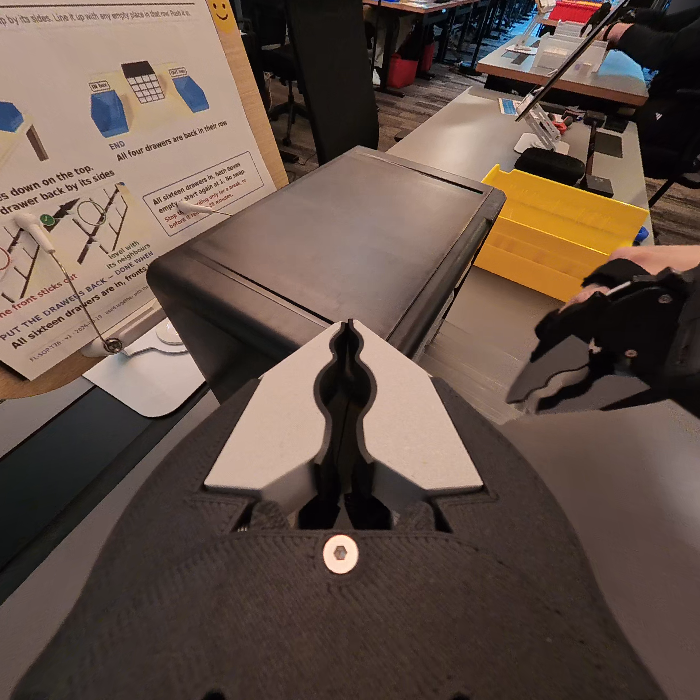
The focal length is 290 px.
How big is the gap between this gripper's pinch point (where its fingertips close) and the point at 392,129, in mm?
3563

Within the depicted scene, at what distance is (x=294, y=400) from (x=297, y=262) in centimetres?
12.0

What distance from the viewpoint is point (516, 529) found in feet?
0.19

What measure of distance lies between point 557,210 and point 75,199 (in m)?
0.74

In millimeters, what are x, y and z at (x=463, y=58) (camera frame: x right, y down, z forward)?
(1863, -4766, 4802)

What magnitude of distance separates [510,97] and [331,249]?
1831 mm

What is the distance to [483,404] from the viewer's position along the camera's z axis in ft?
1.25

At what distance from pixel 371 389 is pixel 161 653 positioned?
6.9 centimetres

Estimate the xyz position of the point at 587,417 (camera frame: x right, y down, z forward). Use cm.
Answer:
(30.9, 8.8, 38.2)

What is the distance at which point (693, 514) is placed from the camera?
321mm

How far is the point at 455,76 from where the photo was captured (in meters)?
4.30

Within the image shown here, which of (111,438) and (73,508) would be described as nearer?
(73,508)

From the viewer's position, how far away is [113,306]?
0.23 metres

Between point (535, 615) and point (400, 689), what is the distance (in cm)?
2.2

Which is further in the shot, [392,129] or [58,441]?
[392,129]

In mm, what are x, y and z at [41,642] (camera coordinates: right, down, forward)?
(-236, 224, 225)

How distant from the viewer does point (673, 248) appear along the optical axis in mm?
218

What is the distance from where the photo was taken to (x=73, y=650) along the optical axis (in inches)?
1.70

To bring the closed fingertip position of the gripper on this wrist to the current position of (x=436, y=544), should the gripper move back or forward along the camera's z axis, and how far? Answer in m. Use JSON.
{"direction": "back", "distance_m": 0.102}

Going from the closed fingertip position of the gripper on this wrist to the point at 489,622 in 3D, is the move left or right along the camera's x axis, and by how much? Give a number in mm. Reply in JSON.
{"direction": "right", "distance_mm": 21}

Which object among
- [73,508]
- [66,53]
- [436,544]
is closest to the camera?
[436,544]

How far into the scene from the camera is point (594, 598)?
1.89 inches

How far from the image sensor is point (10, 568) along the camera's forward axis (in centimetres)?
24.9

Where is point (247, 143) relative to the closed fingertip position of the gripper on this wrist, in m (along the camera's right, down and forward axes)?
(-0.105, -0.198, 0.149)

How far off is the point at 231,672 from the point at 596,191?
1.15 m

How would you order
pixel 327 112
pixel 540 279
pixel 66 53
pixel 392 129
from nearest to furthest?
pixel 66 53
pixel 540 279
pixel 327 112
pixel 392 129

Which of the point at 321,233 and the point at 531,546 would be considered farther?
the point at 321,233
